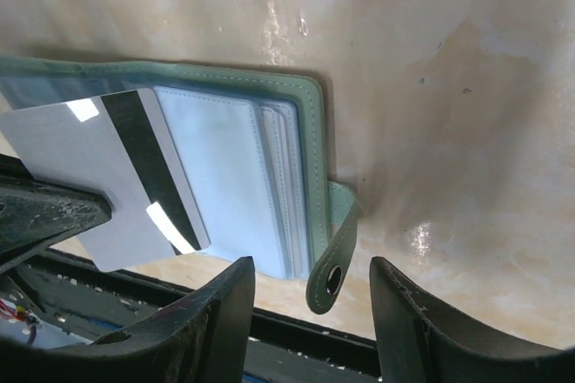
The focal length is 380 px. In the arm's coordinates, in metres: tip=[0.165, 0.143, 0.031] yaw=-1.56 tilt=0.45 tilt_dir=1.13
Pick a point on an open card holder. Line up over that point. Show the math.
Open card holder: at (317, 148)
Where the gripper would land: (327, 237)
Offset right in the image ≈ -0.004 m
Offset up in the image ≈ 0.043 m
Image right, in the arm's axes = (cos(yaw), sin(yaw)) = (cos(-1.56), sin(-1.56)) = (0.011, -1.000)
Image up, in the arm's axes = (-sin(yaw), cos(yaw)) = (1.000, 0.011)
Move = offset right × image right + offset up × image up = -0.004 × (0.011, -1.000) + 0.043 × (1.000, 0.011) = (0.043, 0.004) m
New position = tip + move = (0.165, 0.143) + (0.043, 0.004) = (0.208, 0.147) m
Length of the move = √(0.043² + 0.004²) = 0.043 m
Lined up to begin with (within 0.02 m)? 0.043 ≥ 0.02, so no
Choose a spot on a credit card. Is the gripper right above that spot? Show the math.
Credit card: at (83, 161)
Where the gripper would land: (327, 237)
Offset right in the image ≈ -0.092 m
Offset up in the image ≈ 0.031 m
Image right, in the arm's axes = (cos(yaw), sin(yaw)) = (cos(-1.56), sin(-1.56)) = (0.011, -1.000)
Image up, in the arm's axes = (-sin(yaw), cos(yaw)) = (1.000, 0.011)
Move = offset right × image right + offset up × image up = -0.092 × (0.011, -1.000) + 0.031 × (1.000, 0.011) = (0.030, 0.092) m
New position = tip + move = (0.165, 0.143) + (0.030, 0.092) = (0.195, 0.235) m
Length of the move = √(0.030² + 0.092²) = 0.097 m
Lined up (within 0.02 m)? 0.097 ≥ 0.02, so no
